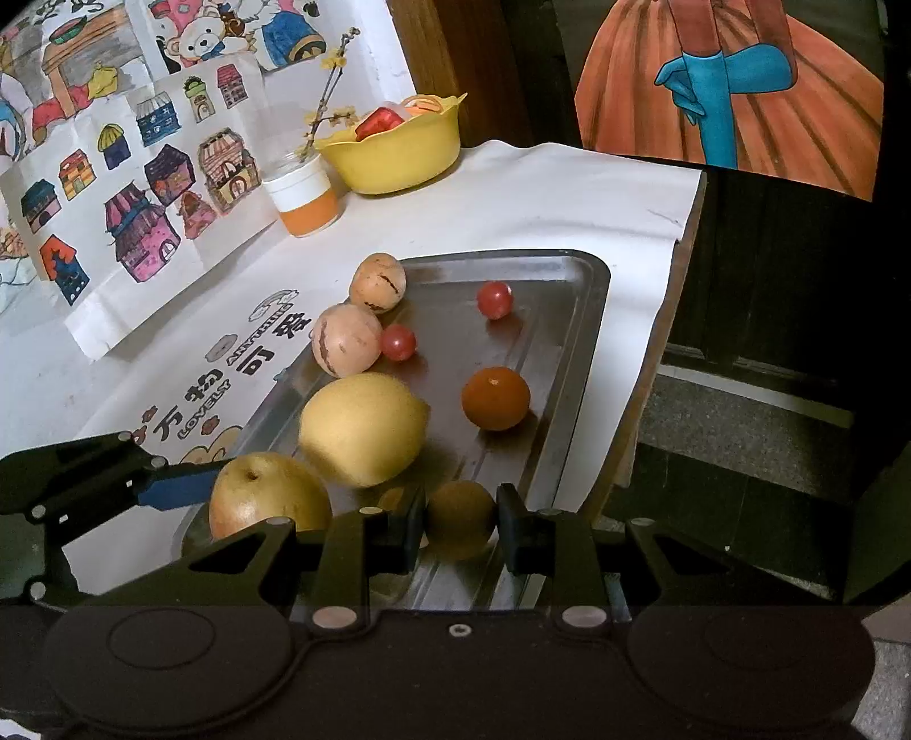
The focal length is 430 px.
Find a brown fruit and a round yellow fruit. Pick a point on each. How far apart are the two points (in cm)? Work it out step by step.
Brown fruit: at (495, 394), depth ≈ 20.3 cm
Round yellow fruit: at (362, 425), depth ≈ 18.5 cm
Offset across the image ≈ 6.1 cm
Depth offset = 20.3 − 18.5 = 1.8 cm
Distance = √(offset across the image² + depth offset²) = √(6.1² + 1.8²) = 6.4 cm
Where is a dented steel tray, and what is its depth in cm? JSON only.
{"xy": [548, 335], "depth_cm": 25.8}
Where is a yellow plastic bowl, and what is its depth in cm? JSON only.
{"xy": [403, 157], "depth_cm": 46.8}
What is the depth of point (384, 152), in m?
0.454
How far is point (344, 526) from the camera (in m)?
0.084
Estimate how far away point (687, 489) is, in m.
0.790
